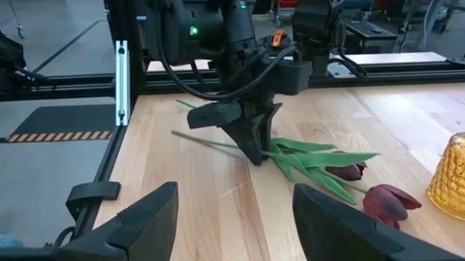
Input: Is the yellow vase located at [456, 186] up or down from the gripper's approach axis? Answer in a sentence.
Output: For pointing at the yellow vase located at [456, 186], the required vertical shift in gripper coordinates is down.
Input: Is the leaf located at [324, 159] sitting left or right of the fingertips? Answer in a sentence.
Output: Pretty sure it's right.
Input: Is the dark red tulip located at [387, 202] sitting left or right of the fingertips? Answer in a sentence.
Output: Pretty sure it's right.
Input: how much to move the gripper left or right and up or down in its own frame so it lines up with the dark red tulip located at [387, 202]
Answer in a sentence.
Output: Go 17.0 cm to the right and 9.9 cm down.
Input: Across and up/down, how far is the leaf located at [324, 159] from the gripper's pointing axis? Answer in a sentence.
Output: In the end effector's frame, pointing the fingers straight at the leaf located at [324, 159] calls for a shift of 12.8 cm to the right and 8.1 cm down.
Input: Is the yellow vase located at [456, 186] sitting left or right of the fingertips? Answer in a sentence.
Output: Pretty sure it's right.
